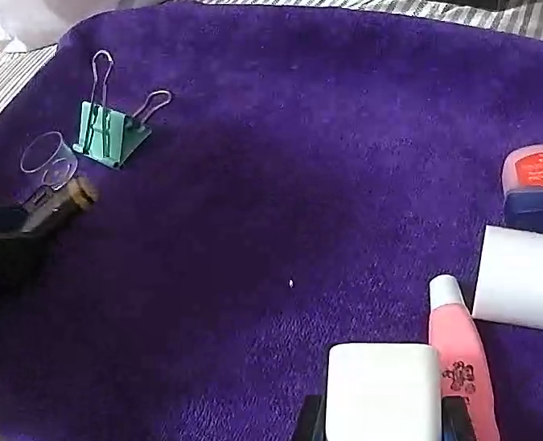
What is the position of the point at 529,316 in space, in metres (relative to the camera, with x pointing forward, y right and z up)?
(0.120, 0.070, -0.026)

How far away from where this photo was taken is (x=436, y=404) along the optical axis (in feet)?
0.313

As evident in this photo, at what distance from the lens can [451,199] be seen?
0.551ft

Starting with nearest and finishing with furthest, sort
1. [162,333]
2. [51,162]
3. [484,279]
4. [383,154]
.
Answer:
1. [484,279]
2. [162,333]
3. [383,154]
4. [51,162]

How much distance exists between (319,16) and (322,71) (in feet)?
0.084

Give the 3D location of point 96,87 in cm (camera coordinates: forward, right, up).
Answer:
(26.7, -10.3, 7.7)

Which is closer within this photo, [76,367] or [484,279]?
[484,279]

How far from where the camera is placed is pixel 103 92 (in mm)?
265

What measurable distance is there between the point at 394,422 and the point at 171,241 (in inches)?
4.77

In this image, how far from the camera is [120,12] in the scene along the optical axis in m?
0.272

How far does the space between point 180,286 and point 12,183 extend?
0.135 m

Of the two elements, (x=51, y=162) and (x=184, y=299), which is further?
(x=51, y=162)

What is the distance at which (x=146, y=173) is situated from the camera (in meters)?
0.222

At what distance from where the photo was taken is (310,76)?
22.2cm

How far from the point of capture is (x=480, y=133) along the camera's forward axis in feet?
0.594

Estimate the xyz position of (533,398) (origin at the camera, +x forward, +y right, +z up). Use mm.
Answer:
(119, 73, -50)

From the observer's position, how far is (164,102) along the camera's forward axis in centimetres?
25.1

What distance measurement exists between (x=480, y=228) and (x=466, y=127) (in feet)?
0.161

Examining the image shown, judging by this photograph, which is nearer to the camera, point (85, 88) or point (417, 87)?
point (417, 87)

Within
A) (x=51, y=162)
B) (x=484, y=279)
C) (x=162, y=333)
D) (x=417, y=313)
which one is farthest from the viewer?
(x=51, y=162)

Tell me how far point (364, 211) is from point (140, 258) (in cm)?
8.9

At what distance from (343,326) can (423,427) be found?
0.060 m

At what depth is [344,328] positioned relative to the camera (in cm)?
15.0
